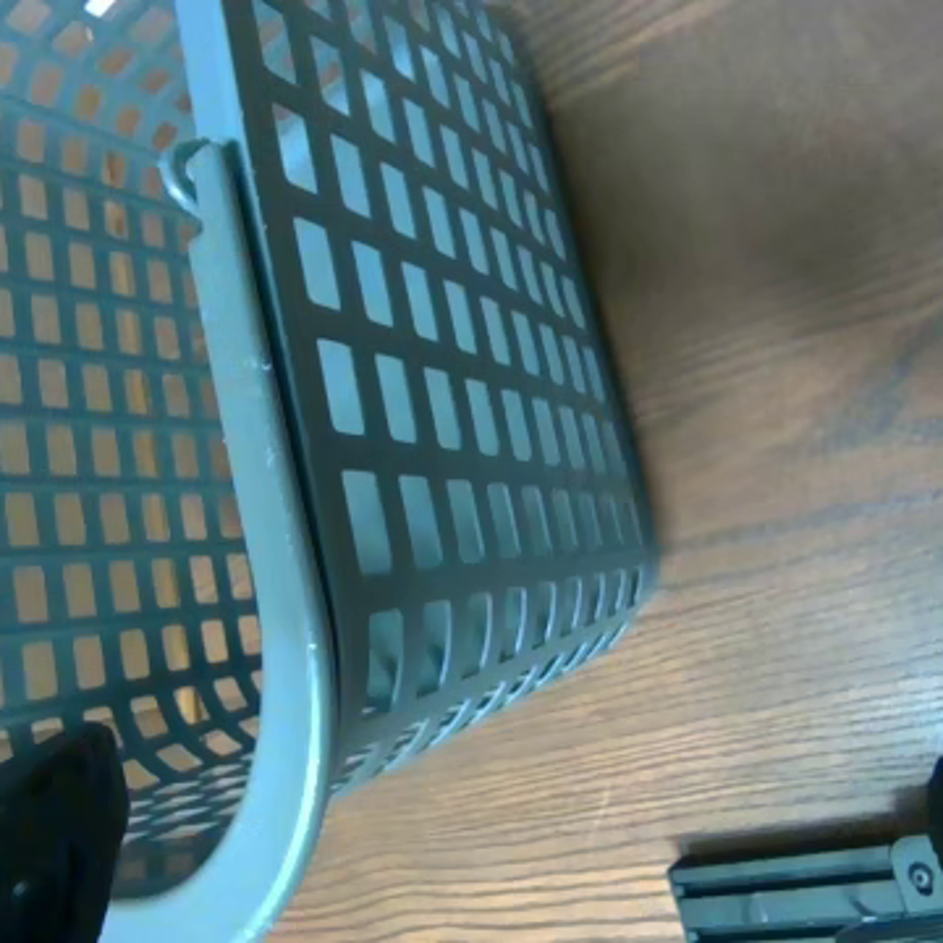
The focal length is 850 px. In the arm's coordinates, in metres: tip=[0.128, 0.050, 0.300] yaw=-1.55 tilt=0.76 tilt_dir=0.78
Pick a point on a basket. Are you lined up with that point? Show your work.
Basket: pixel (174, 585)
Where the gripper would land if lowered straight down: (923, 601)
Offset right in the picture: about -0.294 m
Offset up in the picture: about 0.002 m
Picture right, in the arm's axes = (cos(yaw), sin(yaw)) = (cos(-1.55), sin(-1.55)) = (0.021, -1.000)
Picture up, in the arm's axes = (-sin(yaw), cos(yaw)) = (1.000, 0.021)
Move = offset right * picture right + offset up * picture up = -0.294 * (0.021, -1.000) + 0.002 * (1.000, 0.021) = (-0.004, 0.294) m
Goal = tip + move = (0.128, 0.050) + (-0.004, 0.294) = (0.124, 0.344) m
Distance to move = sqrt((-0.004)^2 + 0.294^2) = 0.294 m
Lined up (within 0.02 m)? 0.294 >= 0.02, so no
